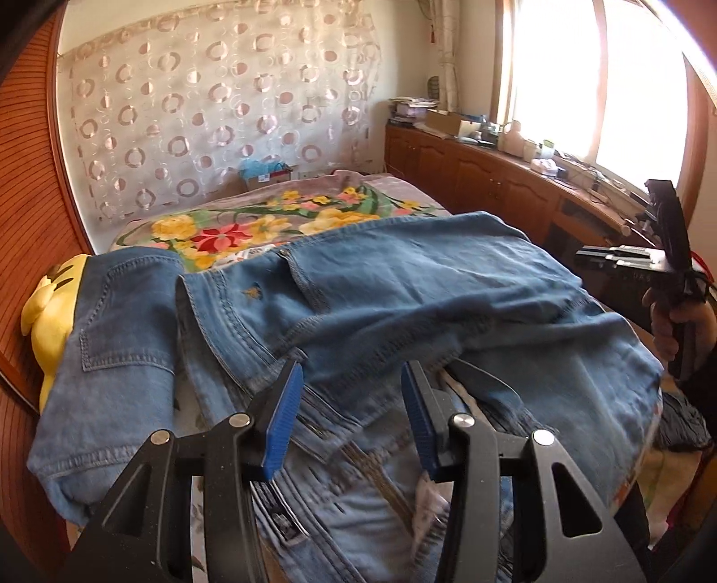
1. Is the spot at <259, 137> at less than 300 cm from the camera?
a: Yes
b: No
a: Yes
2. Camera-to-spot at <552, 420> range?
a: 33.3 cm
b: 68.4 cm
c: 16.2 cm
c: 16.2 cm
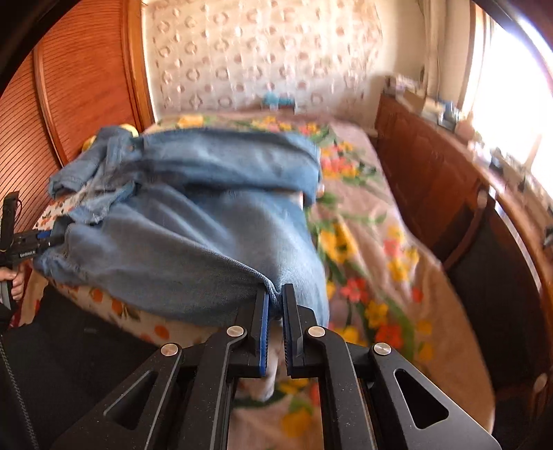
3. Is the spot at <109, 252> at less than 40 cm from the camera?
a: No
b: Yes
b: Yes
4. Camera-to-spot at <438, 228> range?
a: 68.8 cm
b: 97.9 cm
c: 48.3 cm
b: 97.9 cm
